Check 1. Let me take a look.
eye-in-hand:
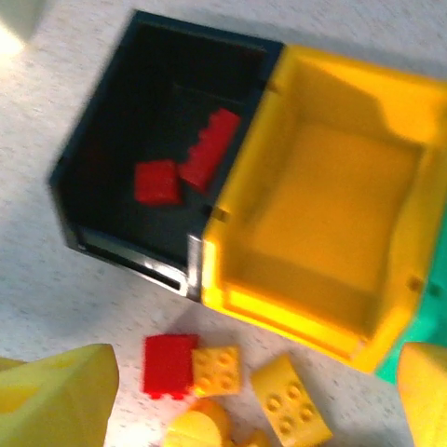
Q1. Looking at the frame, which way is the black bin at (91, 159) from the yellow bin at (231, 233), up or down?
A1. up

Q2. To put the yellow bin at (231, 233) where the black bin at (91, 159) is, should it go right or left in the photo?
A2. left

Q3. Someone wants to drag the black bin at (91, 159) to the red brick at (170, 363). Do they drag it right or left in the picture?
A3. right

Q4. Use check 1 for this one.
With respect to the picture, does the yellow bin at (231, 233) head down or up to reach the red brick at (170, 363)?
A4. down

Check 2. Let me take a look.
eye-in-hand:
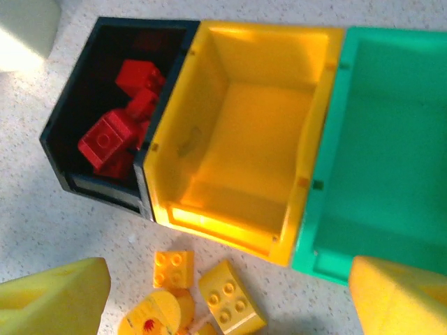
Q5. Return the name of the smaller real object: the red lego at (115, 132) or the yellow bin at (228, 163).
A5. red lego

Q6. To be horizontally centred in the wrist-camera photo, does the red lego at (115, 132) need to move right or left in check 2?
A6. right

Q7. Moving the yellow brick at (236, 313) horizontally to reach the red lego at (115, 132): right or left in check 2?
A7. left

